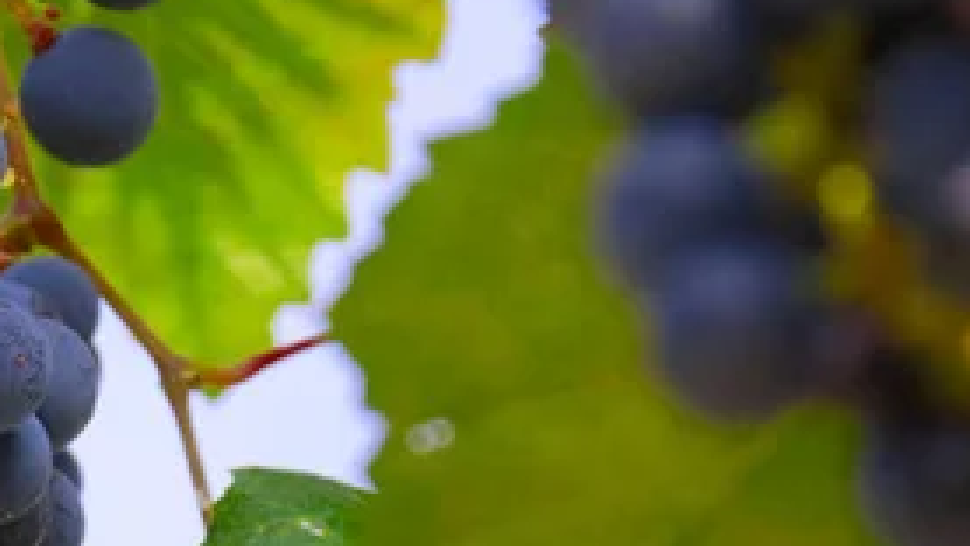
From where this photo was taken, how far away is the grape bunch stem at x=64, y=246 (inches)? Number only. 14.6
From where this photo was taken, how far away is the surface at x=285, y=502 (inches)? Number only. 14.1
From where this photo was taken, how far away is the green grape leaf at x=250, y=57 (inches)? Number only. 17.0
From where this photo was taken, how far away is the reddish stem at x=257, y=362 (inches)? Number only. 15.4
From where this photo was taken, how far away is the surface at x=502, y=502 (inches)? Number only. 10.5
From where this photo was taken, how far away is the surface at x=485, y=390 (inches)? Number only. 10.5
